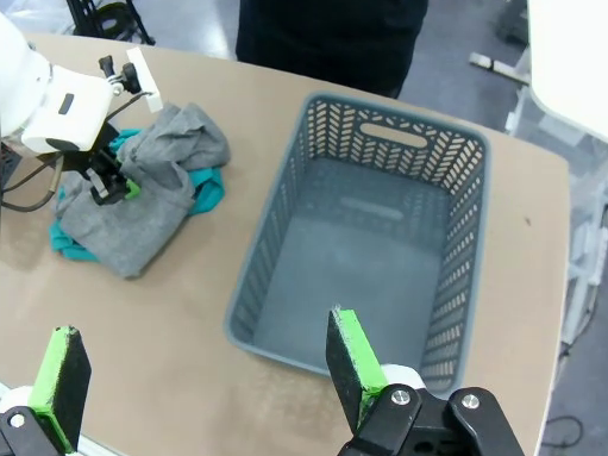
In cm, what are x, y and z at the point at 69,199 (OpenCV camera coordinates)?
(-30.3, -3.6, 50.3)

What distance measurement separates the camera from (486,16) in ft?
6.566

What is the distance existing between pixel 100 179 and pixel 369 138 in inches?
12.62

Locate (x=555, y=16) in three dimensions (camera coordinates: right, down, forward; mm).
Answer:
(554, -461, 755)

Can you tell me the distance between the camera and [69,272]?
51.4 centimetres

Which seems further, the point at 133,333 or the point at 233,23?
the point at 233,23

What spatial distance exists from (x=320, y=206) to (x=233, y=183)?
12.1 cm

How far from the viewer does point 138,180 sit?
515mm

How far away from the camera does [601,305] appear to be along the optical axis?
4.443 ft

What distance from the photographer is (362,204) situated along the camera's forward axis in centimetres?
55.2

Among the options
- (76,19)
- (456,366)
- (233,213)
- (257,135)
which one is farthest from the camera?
(76,19)

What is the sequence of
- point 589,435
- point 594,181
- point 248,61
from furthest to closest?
1. point 589,435
2. point 594,181
3. point 248,61

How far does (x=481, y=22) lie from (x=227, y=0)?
4.375 ft

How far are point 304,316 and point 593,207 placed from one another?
1.505 metres

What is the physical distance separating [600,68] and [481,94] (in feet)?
3.645

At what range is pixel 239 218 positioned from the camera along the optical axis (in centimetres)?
54.9

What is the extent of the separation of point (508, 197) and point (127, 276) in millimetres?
516

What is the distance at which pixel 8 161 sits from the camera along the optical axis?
563 millimetres

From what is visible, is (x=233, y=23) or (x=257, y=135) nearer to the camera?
(x=257, y=135)

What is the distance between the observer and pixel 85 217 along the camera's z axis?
49.1 cm

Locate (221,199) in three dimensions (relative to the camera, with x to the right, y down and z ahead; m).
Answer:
(-0.108, -0.037, 0.561)

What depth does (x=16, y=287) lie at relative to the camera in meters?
0.502

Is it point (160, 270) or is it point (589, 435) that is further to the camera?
point (589, 435)
